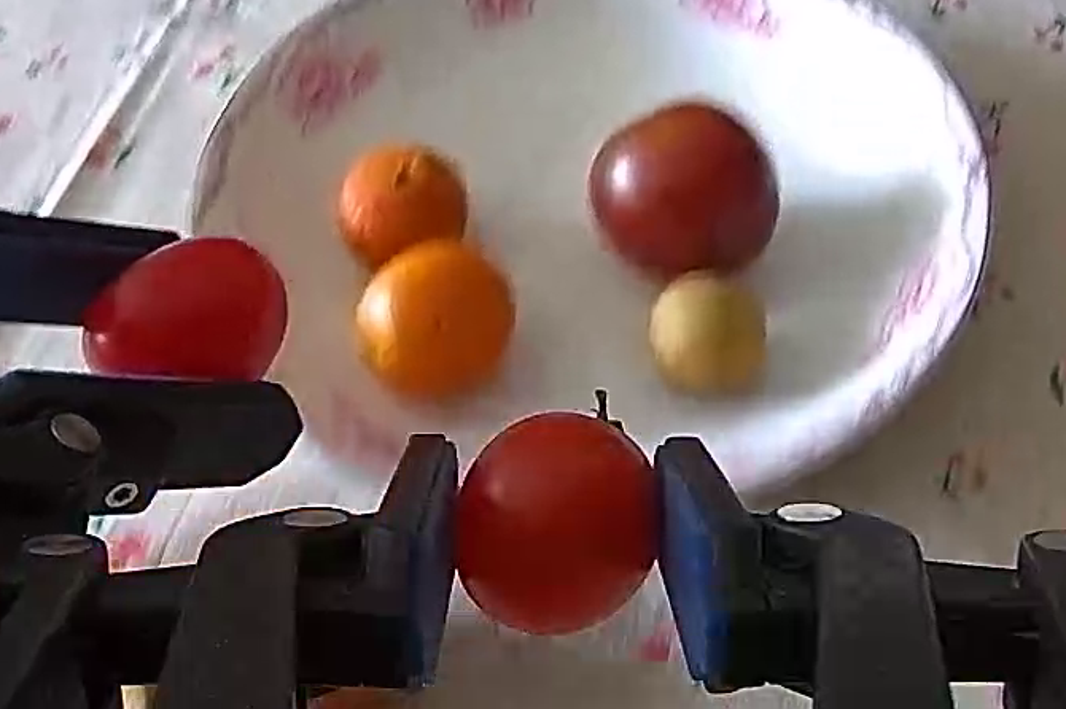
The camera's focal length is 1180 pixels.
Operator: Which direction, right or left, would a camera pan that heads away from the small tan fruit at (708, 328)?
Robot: Left.
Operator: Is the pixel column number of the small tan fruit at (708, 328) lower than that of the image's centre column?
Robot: No.
